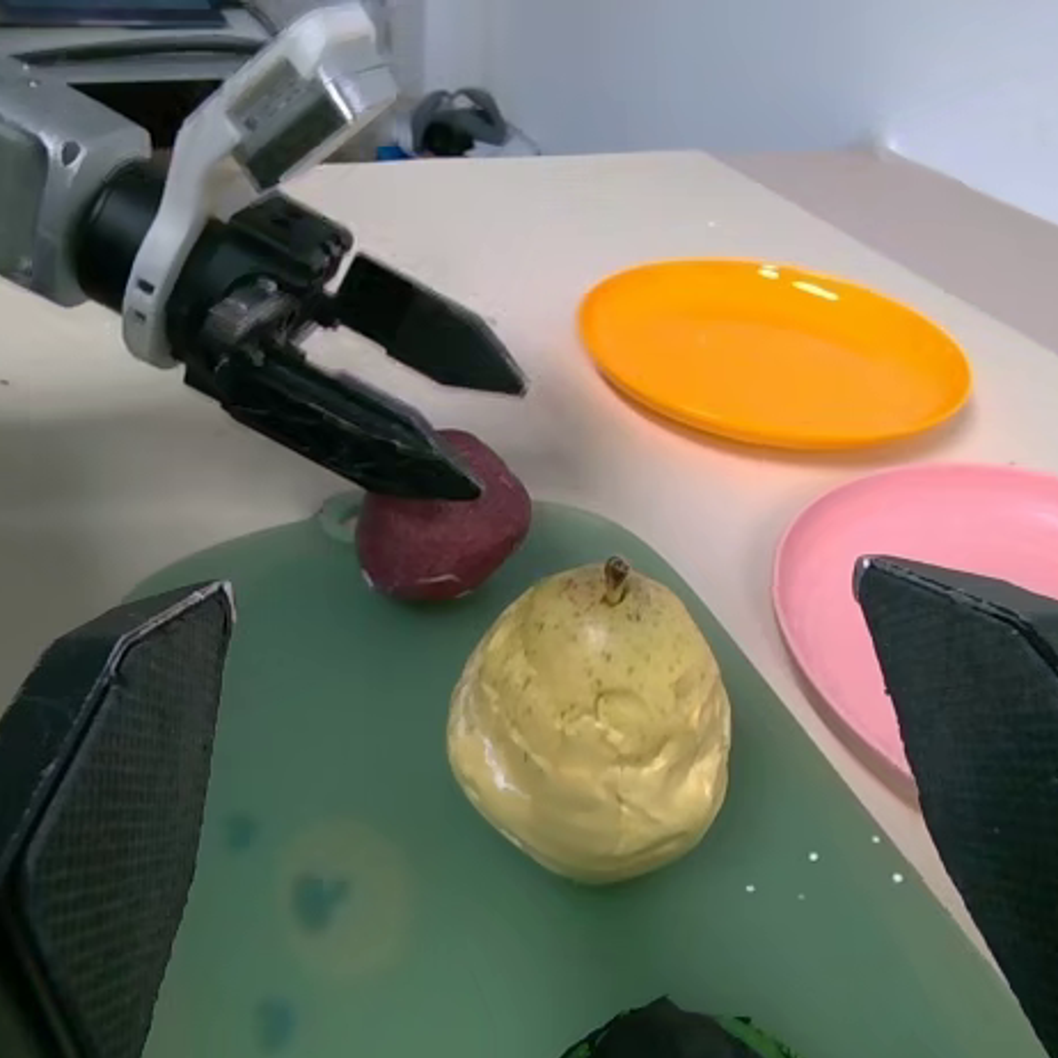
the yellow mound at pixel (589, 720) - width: 0.070 m.
